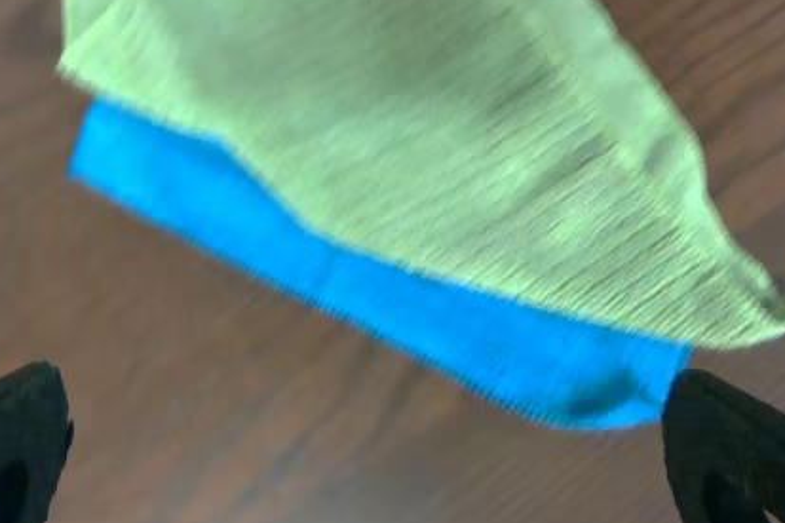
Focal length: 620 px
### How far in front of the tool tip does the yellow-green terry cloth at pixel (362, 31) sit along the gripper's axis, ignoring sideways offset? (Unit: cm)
21.7

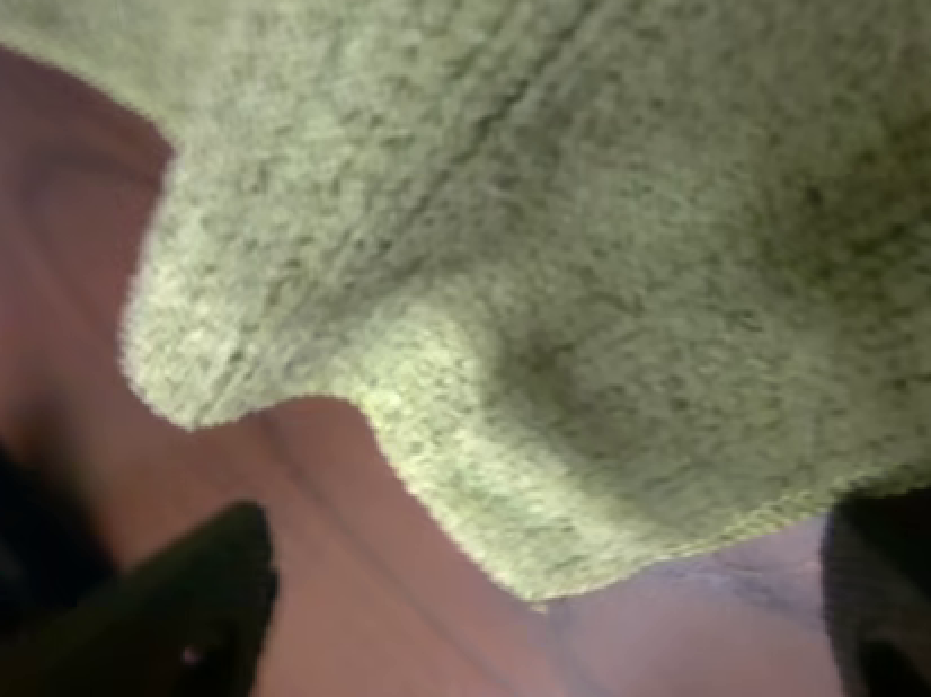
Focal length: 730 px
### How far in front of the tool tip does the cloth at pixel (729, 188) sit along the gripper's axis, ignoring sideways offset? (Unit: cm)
0.9

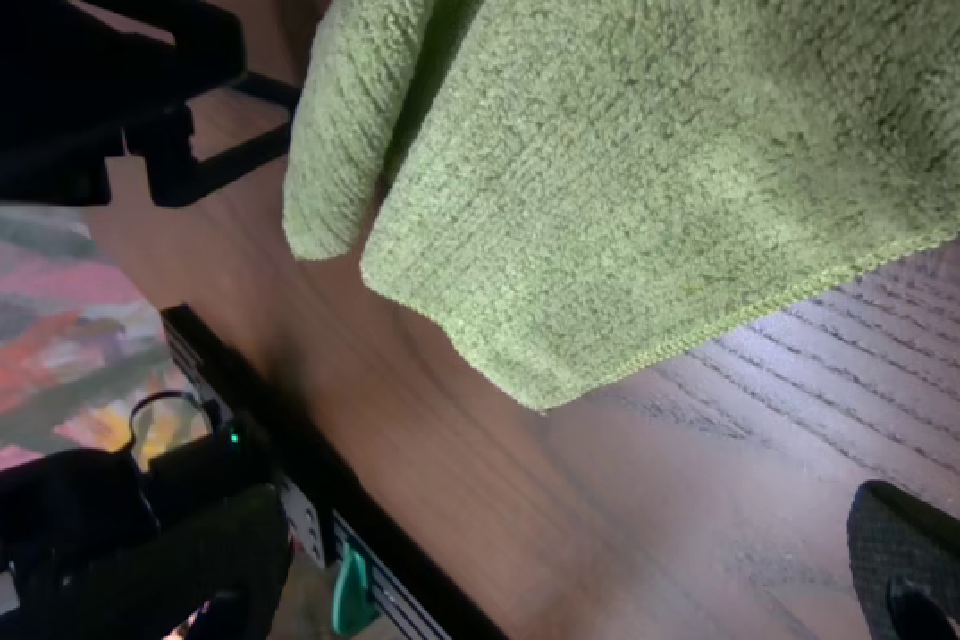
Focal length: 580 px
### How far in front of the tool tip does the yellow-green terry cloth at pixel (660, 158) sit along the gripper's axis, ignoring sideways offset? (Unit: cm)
5.8

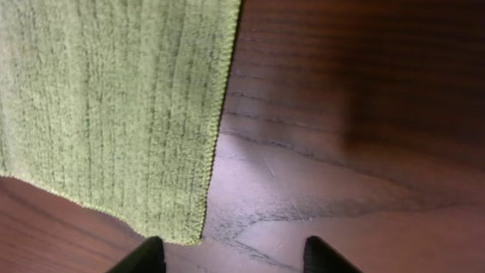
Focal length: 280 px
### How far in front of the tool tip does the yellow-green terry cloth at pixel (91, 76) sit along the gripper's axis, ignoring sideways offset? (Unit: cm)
7.4

